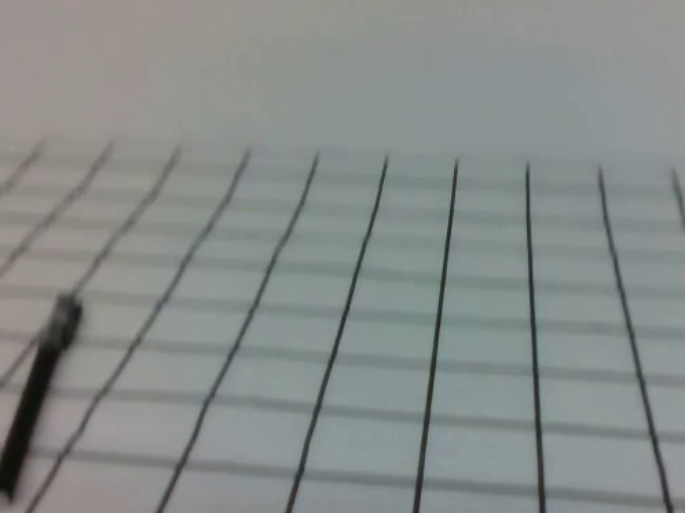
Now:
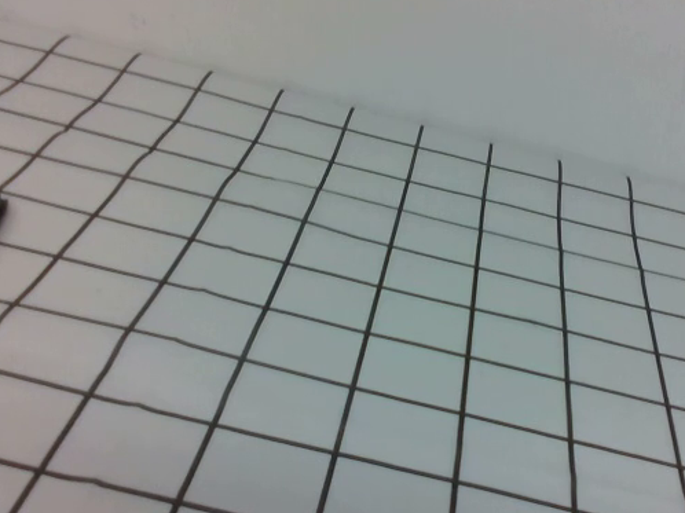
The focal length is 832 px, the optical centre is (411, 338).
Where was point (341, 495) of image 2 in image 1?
out of view
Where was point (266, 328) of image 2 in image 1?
[335, 375]
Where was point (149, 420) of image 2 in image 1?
[239, 478]
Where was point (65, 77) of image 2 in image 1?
[118, 179]
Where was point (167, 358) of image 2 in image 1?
[247, 419]
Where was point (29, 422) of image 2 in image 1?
[131, 498]
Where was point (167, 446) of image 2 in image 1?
[259, 500]
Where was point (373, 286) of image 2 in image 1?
[431, 319]
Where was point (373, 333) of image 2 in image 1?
[437, 363]
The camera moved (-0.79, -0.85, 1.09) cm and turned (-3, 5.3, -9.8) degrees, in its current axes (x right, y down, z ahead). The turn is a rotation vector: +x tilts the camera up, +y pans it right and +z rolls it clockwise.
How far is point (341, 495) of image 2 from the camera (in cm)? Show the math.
In image 1: out of view, so can't triangulate
Depth by eye ≈ 35.6 cm
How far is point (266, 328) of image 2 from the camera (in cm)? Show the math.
In image 1: (335, 375)
Lens distortion: small
Without the rotation = (335, 375) rotated by (3, -5.3, 9.8) degrees = (255, 312)
Shift in y = 312 - 328 = -16 px
Pixels from centre = 312 - 338 = -26 px
Depth = (focal length · move down - pixels from centre · move ahead) / shift = (832 · (-0.85) - (-26) · 1.09) / (-16) = (-707.2 - (-28.34)) / (-16) = -678.86 / (-16) = 42.4 cm
